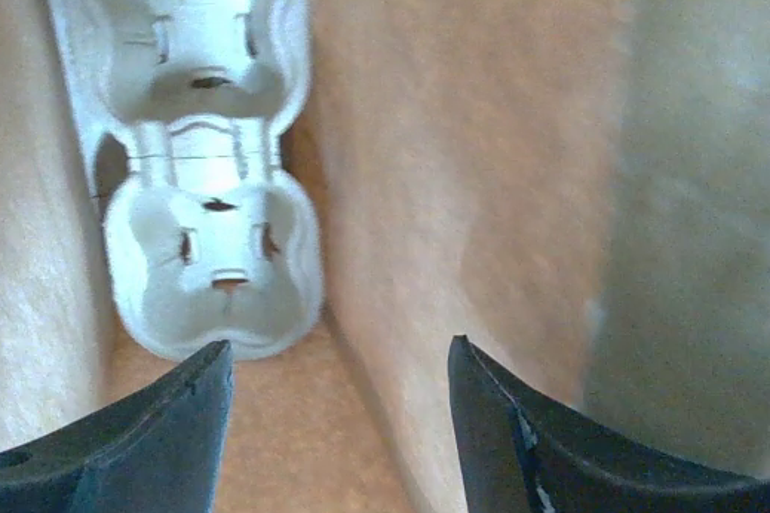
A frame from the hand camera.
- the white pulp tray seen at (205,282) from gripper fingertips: 0.194m
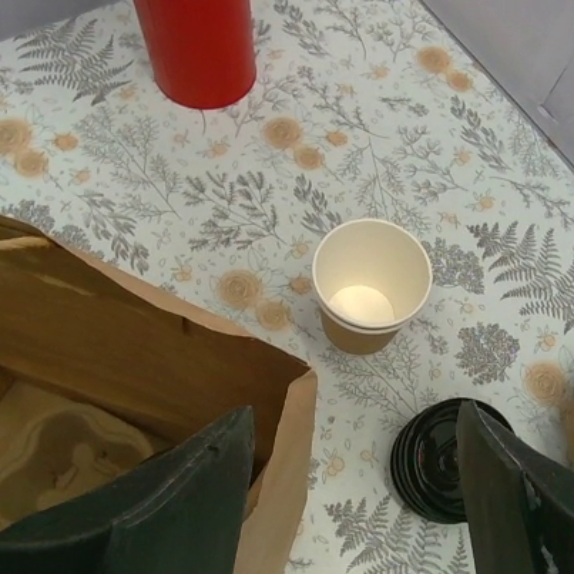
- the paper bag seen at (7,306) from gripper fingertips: 0.209m
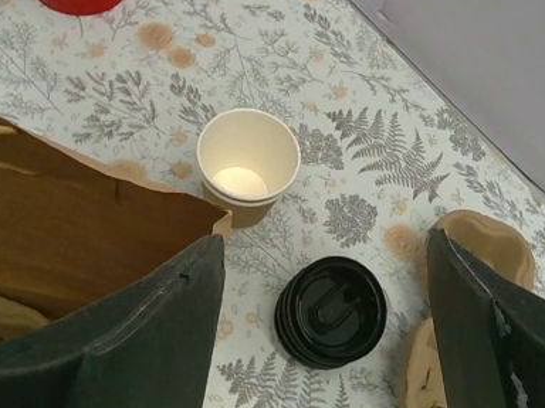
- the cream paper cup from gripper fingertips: 0.394m
